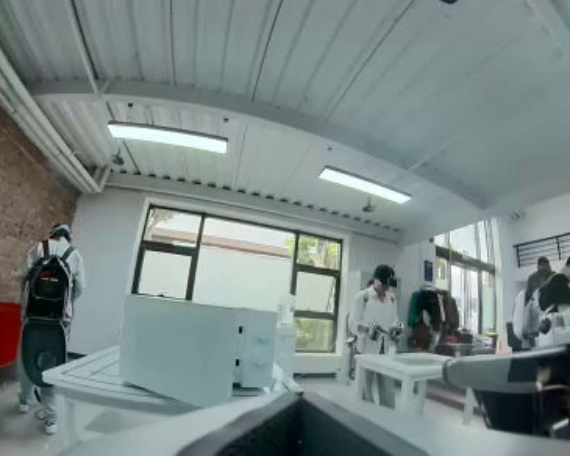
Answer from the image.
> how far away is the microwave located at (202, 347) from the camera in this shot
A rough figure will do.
0.5 m.
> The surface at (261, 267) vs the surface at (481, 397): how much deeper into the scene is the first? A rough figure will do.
3.7 m.
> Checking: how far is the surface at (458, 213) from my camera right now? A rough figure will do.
3.3 m.
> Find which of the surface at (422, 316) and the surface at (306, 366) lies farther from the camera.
The surface at (422, 316).
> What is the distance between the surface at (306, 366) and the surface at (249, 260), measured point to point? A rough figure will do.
1.9 m.
